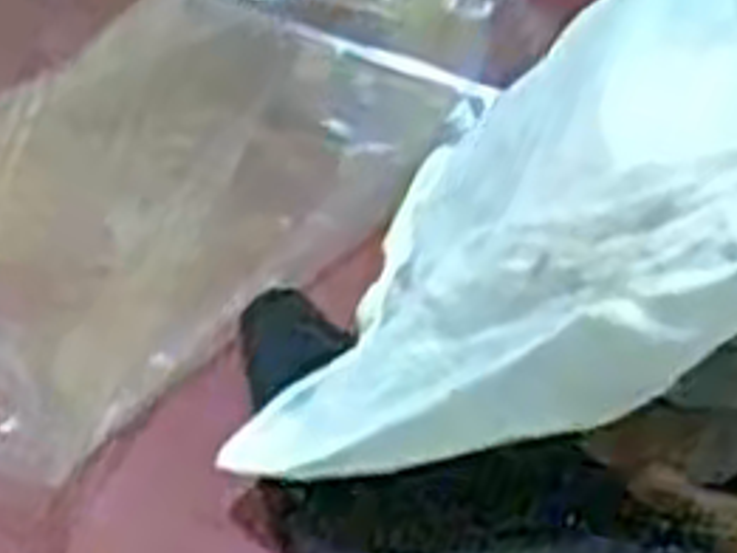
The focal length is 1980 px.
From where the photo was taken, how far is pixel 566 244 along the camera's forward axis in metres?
0.67

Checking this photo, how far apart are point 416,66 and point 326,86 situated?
0.05 m

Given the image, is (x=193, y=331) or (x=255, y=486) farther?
(x=193, y=331)

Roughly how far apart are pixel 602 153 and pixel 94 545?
231 mm

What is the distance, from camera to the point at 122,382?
803 millimetres

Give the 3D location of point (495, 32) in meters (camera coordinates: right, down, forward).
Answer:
(0.062, -0.119, 0.971)

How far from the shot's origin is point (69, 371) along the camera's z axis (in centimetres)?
79.6

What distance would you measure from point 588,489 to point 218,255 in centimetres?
23.4

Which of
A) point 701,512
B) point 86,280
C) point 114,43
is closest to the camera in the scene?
point 701,512

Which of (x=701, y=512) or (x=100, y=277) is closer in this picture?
(x=701, y=512)

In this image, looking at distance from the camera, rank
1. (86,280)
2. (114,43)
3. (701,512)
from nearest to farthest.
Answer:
(701,512) → (86,280) → (114,43)

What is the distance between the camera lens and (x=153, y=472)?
2.434ft

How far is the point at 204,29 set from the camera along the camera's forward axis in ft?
3.14

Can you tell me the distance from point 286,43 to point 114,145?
130mm

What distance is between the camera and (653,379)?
2.143 feet

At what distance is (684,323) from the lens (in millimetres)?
638

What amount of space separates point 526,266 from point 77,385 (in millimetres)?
215

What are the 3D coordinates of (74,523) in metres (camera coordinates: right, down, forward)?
(-0.108, 0.091, 0.720)

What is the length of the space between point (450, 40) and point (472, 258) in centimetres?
31.5

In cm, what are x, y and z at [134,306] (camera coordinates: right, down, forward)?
(-9.8, 1.2, 82.7)

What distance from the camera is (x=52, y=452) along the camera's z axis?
0.75 metres

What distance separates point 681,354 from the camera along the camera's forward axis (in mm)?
644

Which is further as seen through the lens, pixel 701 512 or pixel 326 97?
pixel 326 97
